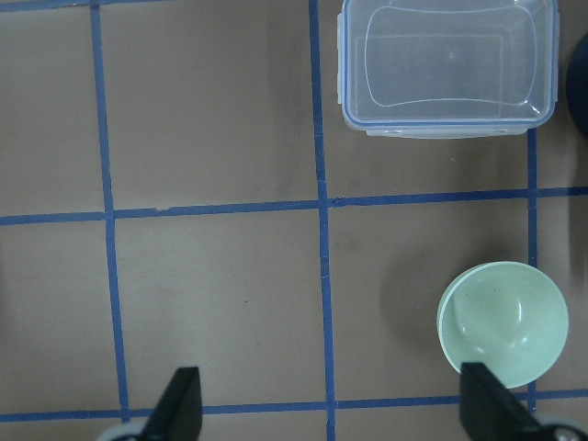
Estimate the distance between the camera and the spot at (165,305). approx. 492 mm
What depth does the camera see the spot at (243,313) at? approx. 493 mm
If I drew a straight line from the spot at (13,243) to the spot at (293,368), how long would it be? approx. 354 mm
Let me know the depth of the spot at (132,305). approx. 493 mm
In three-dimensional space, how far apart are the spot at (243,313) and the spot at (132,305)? approx. 129 mm
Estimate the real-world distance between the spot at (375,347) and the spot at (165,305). approx. 247 mm
